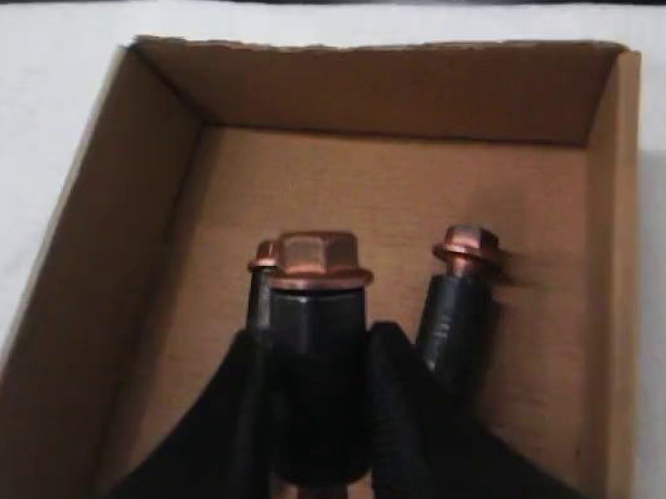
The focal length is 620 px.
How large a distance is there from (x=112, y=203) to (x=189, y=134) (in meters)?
0.04

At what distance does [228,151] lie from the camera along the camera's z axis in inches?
8.62

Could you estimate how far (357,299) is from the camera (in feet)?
0.36

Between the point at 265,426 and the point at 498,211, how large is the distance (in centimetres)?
11.8

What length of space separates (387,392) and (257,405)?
0.02 meters

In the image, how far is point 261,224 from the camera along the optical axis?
0.21m

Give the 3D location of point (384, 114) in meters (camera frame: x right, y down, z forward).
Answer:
(0.016, -0.043, 0.195)

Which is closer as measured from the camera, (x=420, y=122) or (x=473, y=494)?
(x=473, y=494)

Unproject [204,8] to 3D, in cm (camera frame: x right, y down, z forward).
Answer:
(-5.2, -9.8, 24.4)

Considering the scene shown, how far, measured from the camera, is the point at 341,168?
0.21 metres

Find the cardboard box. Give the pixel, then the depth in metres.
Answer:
[71, 309], 0.176 metres

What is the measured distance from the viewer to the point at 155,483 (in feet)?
0.24

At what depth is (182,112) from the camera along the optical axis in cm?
21.2

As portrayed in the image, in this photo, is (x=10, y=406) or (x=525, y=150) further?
(x=525, y=150)

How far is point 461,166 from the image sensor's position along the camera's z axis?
0.20 metres

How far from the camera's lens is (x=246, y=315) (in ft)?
0.65

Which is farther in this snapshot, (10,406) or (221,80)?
(221,80)
